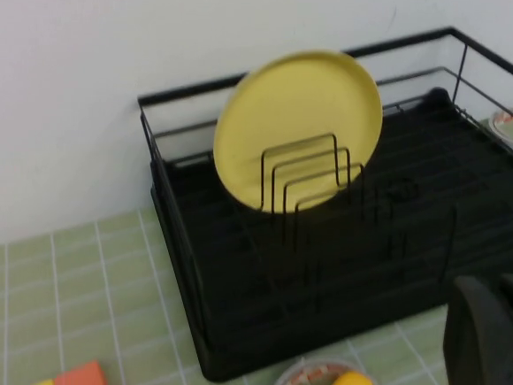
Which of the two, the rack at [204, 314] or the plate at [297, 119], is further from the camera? The plate is deeper.
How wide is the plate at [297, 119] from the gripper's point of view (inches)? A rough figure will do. The plate at [297, 119]: about 8 in.
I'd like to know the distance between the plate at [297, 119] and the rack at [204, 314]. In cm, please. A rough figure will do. ~25 cm
